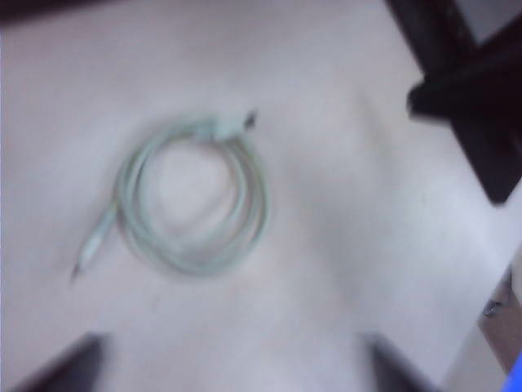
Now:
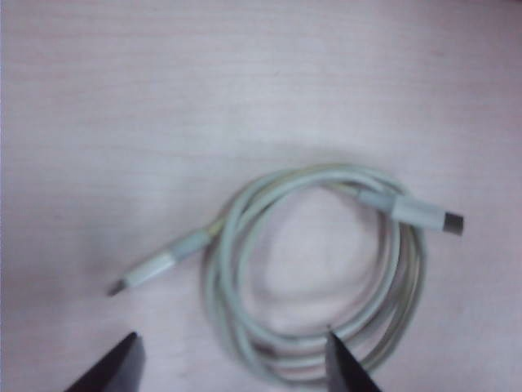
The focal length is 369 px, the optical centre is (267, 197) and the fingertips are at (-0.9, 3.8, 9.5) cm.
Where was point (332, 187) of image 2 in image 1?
[174, 145]
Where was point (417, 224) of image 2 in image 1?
[229, 136]
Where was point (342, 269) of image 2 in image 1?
[212, 189]
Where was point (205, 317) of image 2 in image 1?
[140, 262]
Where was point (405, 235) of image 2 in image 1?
[235, 149]
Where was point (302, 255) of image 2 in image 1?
[183, 195]
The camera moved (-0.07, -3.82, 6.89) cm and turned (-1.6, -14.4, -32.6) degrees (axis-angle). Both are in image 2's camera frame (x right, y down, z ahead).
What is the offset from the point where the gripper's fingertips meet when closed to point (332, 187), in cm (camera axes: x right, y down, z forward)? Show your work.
In image 1: (174, 145)
Lens distortion: small
With the camera's turn undone = (174, 145) rotated by (1.6, 14.4, 32.6) degrees = (308, 120)
Parallax in y = 120 - 187 = -67 px
Pixels from centre = 120 - 197 = -77 px
Depth = (focal length * move down - pixels from centre * move ahead) / parallax = (369 * (-3.82) - (-77) * 6.89) / (-67) = (-1409.58 - (-530.53)) / (-67) = -879.05 / (-67) = 13.1 cm
Right of the camera = (x - centre x) * depth / focal length = (332 - 267) * 13.1 / 369 = 2.3 cm
Down from the camera = (y - centre y) * depth / focal length = (187 - 197) * 13.1 / 369 = -0.4 cm
From the fingertips = (right, down, depth) - fingertips = (2.3, -0.4, 13.1) - (-0.9, 3.8, 9.5) = (3.2, -4.2, 3.6) cm
Between the fingers? no
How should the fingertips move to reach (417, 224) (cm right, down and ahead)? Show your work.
In image 1: (229, 136)
Lens distortion: small
With the camera's turn undone = (229, 136) rotated by (1.6, 14.4, 32.6) degrees = (360, 140)
Parallax in y = 140 - 224 = -84 px
Pixels from centre = 140 - 197 = -57 px
Depth = (focal length * move down - pixels from centre * move ahead) / parallax = (369 * (-3.82) - (-57) * 6.89) / (-84) = (-1409.58 - (-392.73)) / (-84) = -1016.85 / (-84) = 12.1 cm
Right of the camera = (x - centre x) * depth / focal length = (417 - 267) * 12.1 / 369 = 4.9 cm
Down from the camera = (y - centre y) * depth / focal length = (224 - 197) * 12.1 / 369 = 0.9 cm
From the fingertips = (right, down, depth) - fingertips = (4.9, 0.9, 12.1) - (-0.9, 3.8, 9.5) = (5.8, -2.9, 2.6) cm
Between the fingers? no
